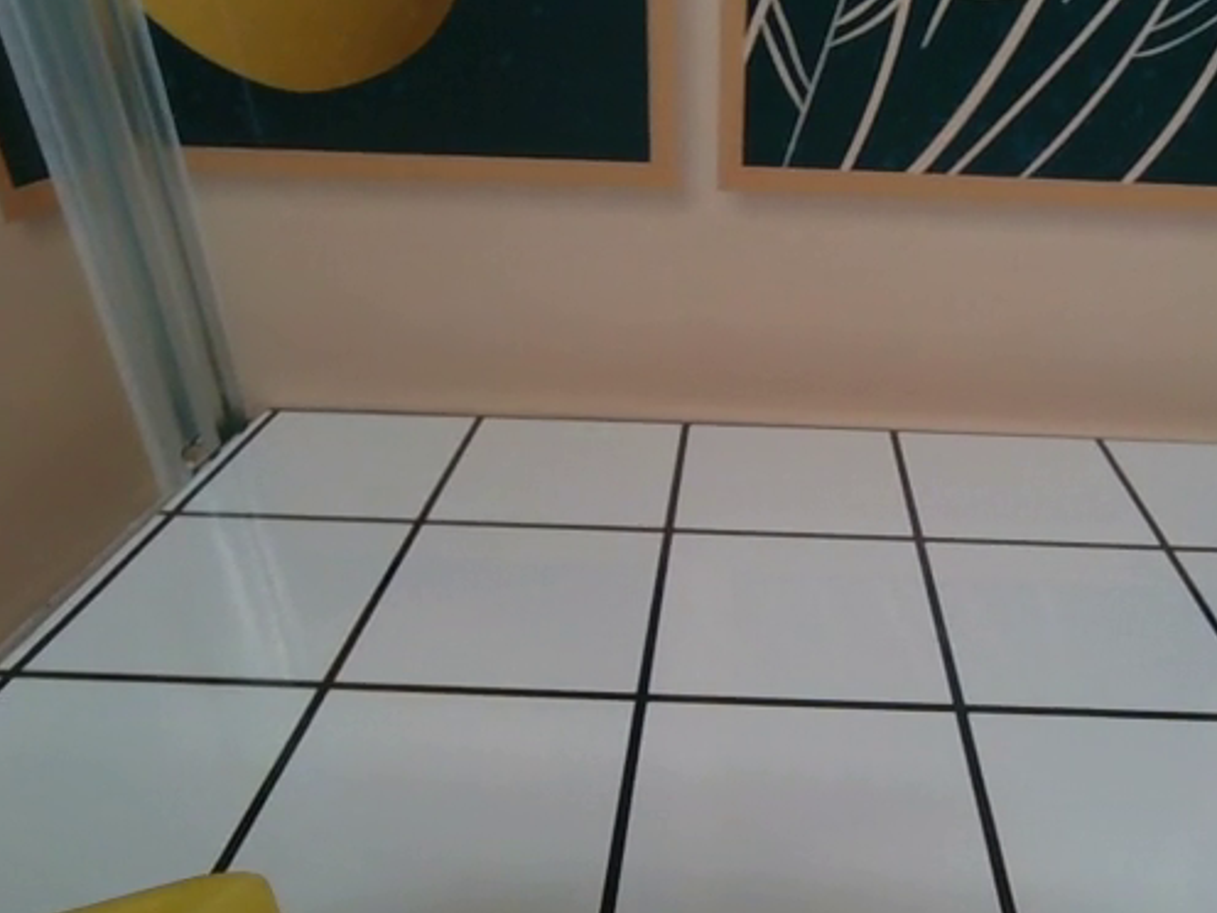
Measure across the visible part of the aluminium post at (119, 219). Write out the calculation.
Actual size ≈ 5.1 cm
Edges: (74, 235), (188, 197)
Apparent size = √((188 - 74)² + (235 - 197)²) = 120 px
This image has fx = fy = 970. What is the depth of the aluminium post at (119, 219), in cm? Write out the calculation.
Depth = focal length × actual size / apparent size = 970 × 5.1 / 120 = 41.2 cm
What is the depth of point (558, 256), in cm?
46.6
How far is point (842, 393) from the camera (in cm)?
49.8
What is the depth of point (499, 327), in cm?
48.6
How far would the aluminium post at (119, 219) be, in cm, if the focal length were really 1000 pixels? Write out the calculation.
Depth = focal length × actual size / apparent size = 1000 × 5.1 / 120 = 42.5 cm
